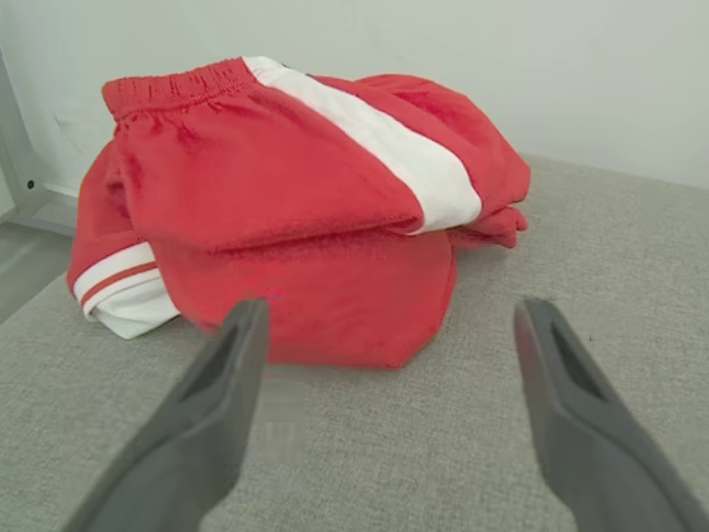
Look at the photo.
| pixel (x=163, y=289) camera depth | 292 millimetres |
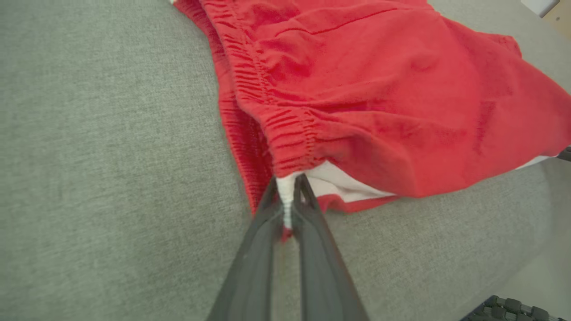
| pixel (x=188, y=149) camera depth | 110 millimetres |
